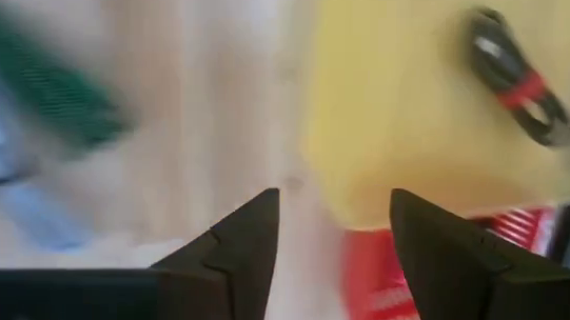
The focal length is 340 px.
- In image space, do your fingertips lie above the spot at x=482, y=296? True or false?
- True
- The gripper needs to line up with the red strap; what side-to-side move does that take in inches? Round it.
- Right: 6 inches
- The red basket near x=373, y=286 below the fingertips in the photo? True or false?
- True
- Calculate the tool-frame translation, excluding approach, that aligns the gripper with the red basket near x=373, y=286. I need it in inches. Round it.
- Right: 1 inch; down: 4 inches
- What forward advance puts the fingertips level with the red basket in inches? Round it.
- 3 inches
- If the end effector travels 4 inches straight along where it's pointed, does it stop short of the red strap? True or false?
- True
